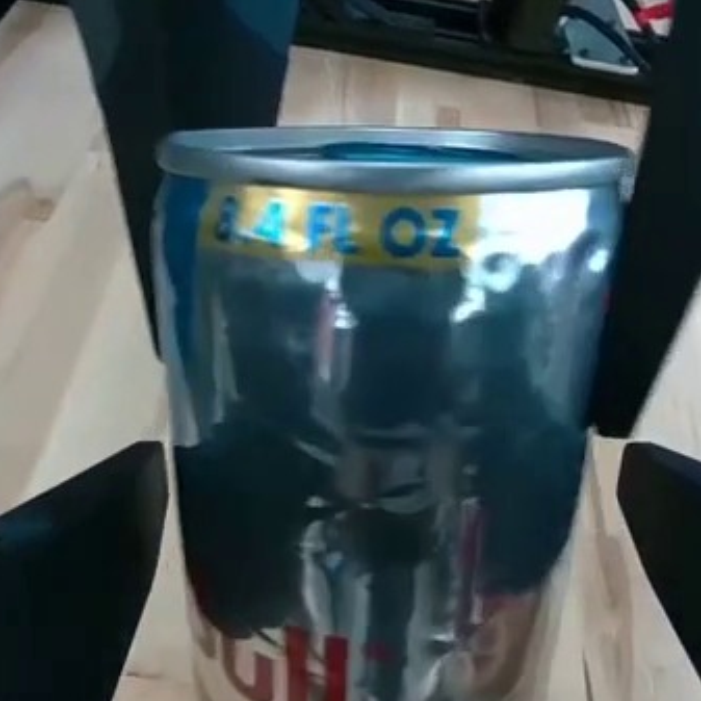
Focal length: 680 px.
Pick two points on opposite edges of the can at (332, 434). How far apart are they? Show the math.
Physical span ≈ 4.2 cm
Edge pixels: (173, 434), (583, 434)
Span in the image = 583 − 173 = 410 px
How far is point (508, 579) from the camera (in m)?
0.07
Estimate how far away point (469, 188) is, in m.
0.05
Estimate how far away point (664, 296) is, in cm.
6.5
